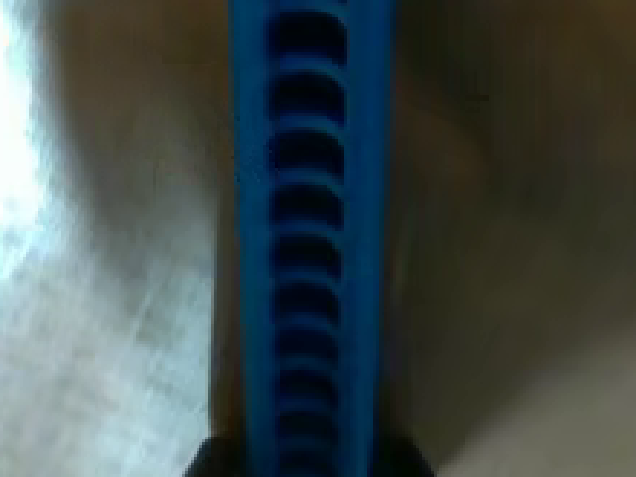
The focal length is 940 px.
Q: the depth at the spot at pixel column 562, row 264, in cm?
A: Somewhere near 8.4cm.
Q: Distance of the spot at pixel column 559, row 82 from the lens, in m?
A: Its depth is about 0.074m.
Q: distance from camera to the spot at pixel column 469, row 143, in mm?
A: Depth: 77mm.
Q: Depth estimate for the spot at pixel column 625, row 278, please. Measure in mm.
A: Estimated at 85mm.
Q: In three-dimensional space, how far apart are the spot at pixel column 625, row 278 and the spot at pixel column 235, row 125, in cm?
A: Estimated: 3.7cm.
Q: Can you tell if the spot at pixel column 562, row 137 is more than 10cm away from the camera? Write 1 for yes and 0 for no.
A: 0
